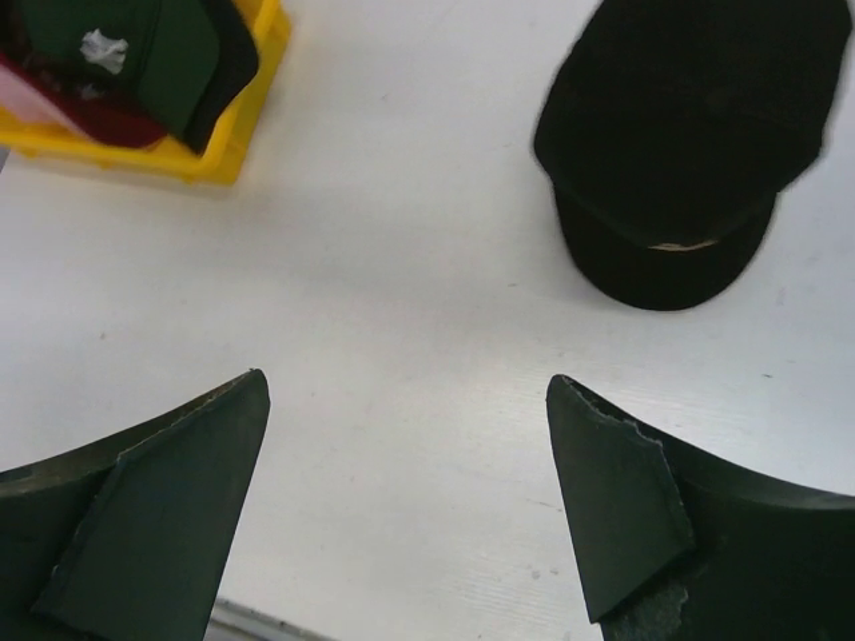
### Depth of the black hat at pixel (687, 110) from the viewer? Roughly is fine.
It's roughly 27 centimetres from the lens.

### Is the black hat at pixel (687, 110) located on the left relative to the gripper in this image? Write 1 for yes and 0 for no.
0

